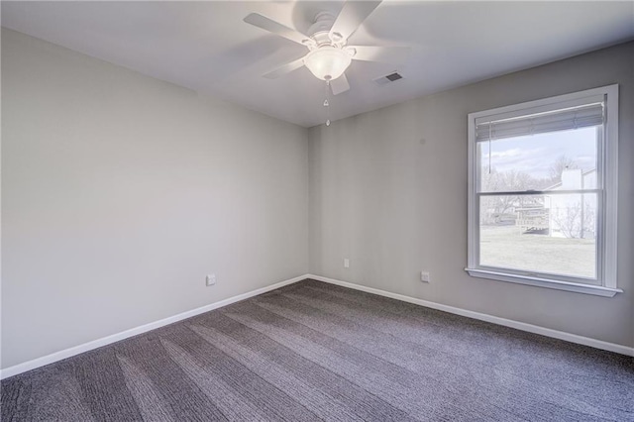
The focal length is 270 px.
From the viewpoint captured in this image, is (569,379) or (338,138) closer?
(569,379)

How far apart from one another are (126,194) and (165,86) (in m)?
1.20

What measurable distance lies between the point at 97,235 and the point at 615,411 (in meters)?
3.95

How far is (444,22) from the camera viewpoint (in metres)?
1.94

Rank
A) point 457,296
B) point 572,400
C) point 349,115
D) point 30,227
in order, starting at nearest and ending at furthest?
1. point 572,400
2. point 30,227
3. point 457,296
4. point 349,115

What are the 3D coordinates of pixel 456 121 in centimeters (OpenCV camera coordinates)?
(156, -101, 303)

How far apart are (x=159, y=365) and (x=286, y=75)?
2782 millimetres

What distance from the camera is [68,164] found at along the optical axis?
7.36ft

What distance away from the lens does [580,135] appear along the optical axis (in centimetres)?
242

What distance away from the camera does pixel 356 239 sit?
3.97 m

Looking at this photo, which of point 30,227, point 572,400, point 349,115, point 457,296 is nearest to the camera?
point 572,400

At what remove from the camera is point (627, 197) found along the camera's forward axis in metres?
2.19

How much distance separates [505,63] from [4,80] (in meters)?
4.10

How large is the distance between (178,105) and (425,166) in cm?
290

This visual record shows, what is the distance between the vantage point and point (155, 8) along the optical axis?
180 cm

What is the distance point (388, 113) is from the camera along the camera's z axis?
11.6 ft

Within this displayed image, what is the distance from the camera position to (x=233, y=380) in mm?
1935

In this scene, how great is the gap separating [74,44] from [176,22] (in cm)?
98

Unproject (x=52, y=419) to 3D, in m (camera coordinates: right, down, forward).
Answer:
(-1.57, 1.24, 1.60)

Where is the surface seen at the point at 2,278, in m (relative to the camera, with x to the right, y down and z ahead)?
(-2.29, 0.49, 1.97)

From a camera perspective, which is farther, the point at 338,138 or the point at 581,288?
the point at 338,138

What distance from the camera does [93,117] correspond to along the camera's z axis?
237cm

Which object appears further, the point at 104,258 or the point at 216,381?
the point at 104,258
